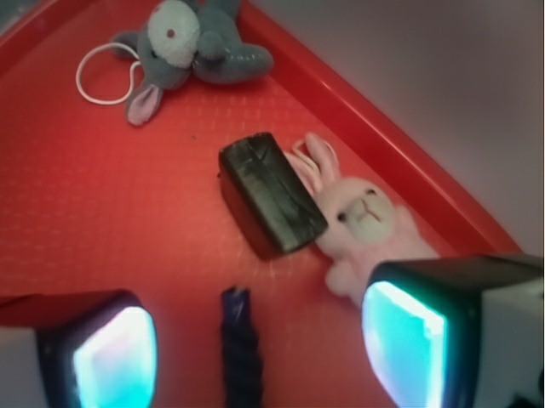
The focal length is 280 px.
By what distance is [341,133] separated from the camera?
15.6cm

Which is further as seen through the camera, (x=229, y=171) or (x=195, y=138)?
(x=195, y=138)

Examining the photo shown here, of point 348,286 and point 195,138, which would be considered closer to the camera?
point 348,286

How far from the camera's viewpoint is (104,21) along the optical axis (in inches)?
6.53

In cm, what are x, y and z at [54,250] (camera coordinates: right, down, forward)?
(-10.0, 2.1, 13.2)

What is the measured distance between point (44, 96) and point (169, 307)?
0.456ft

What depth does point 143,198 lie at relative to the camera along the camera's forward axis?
0.142 metres

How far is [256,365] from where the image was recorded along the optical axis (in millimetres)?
115

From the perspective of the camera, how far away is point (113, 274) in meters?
0.132

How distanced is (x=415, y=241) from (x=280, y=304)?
6.6 cm

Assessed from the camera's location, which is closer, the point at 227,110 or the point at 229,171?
the point at 229,171

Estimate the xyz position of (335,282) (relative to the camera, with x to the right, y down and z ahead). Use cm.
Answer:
(3.0, 2.9, 10.7)

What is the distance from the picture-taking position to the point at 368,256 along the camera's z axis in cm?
10.5

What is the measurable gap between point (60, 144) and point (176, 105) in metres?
0.066

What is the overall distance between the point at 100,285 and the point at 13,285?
44 mm

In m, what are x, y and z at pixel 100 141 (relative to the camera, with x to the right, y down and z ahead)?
(-0.085, -0.036, 0.147)

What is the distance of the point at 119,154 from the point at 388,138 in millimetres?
141

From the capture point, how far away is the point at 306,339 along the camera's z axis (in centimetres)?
13.0

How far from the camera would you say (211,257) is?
0.450 ft

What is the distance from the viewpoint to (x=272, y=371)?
125 millimetres

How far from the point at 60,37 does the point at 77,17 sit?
0.019 metres
